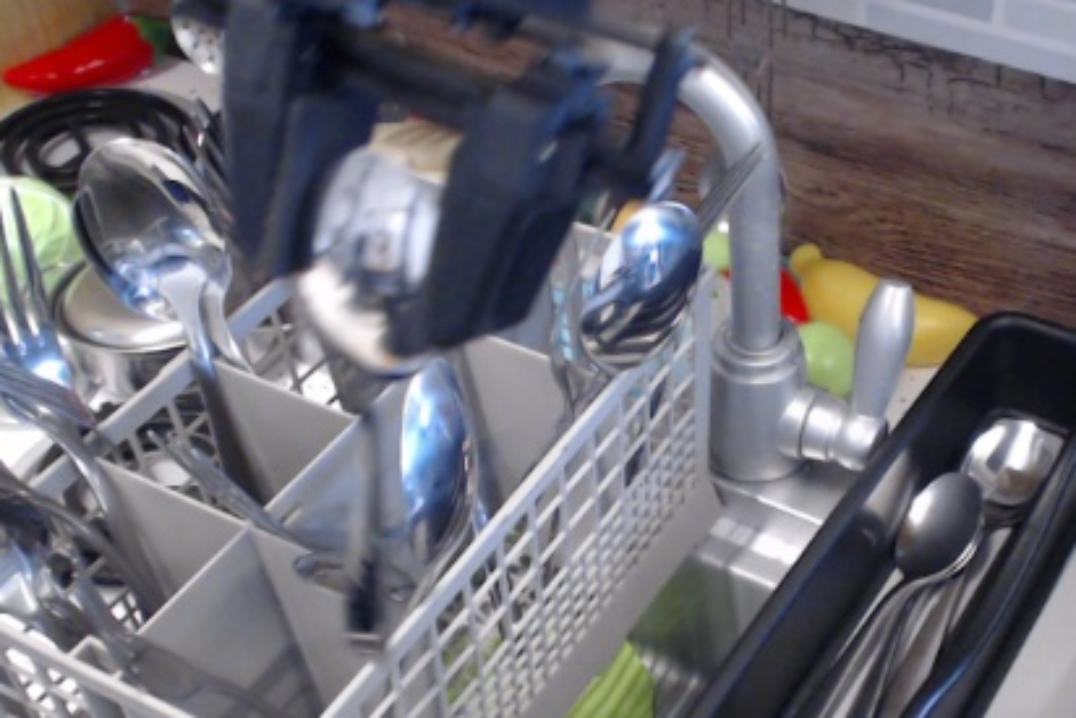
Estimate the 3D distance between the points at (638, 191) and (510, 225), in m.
0.023
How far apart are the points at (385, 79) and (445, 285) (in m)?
0.039
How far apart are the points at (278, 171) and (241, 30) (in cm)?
2.5
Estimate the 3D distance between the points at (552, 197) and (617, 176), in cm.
1.5
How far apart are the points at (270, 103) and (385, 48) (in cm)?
2.3
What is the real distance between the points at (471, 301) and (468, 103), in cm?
3.5
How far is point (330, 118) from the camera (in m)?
0.302
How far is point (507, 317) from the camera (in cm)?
30.5
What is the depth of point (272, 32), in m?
0.279
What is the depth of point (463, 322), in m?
0.285
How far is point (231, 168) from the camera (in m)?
0.291
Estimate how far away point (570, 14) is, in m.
0.264
